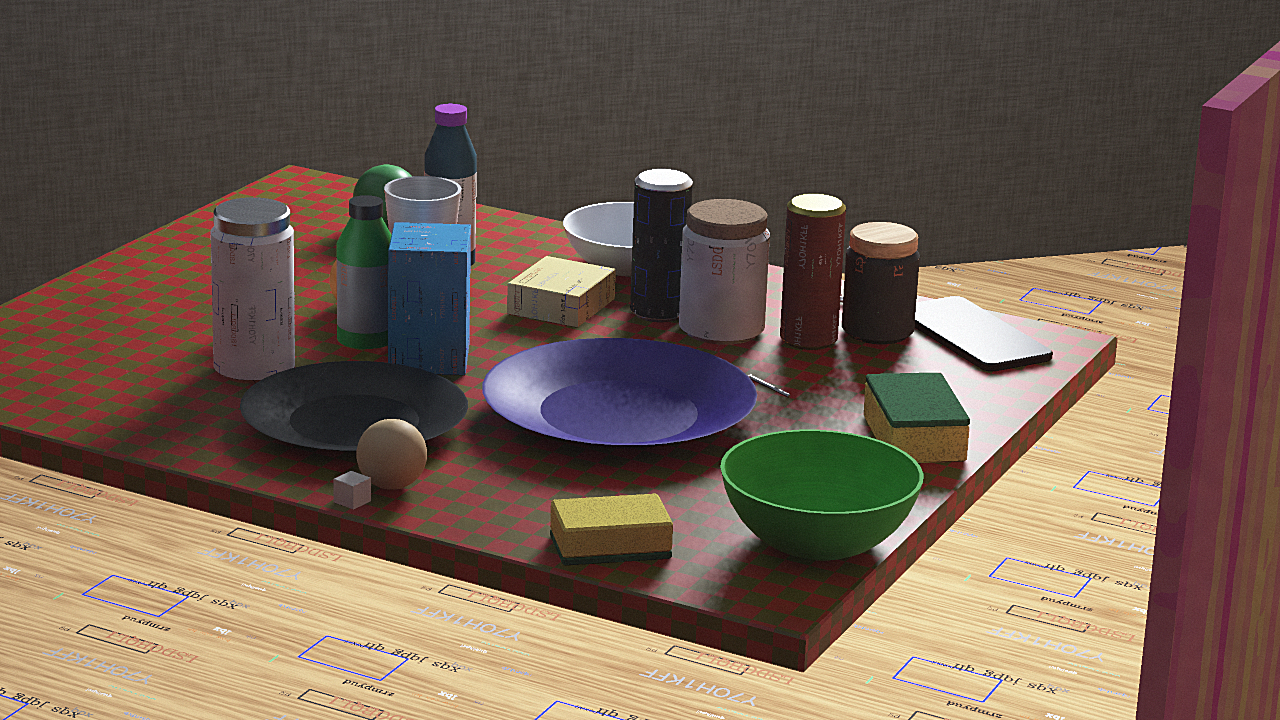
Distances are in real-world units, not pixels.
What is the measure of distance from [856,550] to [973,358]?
1.471 feet

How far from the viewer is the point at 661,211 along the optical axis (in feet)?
8.981

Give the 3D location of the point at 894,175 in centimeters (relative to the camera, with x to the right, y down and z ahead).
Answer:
(46.8, -33.9, 553.5)

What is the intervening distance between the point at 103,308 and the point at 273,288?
0.258 meters

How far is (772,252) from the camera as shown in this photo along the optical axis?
5.518 metres

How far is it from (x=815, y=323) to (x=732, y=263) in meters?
0.094

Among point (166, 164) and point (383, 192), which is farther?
point (166, 164)

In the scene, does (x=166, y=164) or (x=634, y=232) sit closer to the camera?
(x=634, y=232)

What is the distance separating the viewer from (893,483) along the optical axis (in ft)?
7.810

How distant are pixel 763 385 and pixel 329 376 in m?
0.380

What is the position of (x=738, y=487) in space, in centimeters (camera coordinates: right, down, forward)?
(7.8, 10.0, 237.0)

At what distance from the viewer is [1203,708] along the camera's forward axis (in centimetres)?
218.5

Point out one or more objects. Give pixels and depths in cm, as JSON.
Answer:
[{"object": "box", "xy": [429, 296], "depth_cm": 262.1}]

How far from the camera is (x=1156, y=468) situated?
15.768ft

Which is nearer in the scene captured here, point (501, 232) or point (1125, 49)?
point (501, 232)

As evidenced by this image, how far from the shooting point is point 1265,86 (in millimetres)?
1978

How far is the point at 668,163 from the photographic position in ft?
17.673

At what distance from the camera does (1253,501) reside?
2193 mm
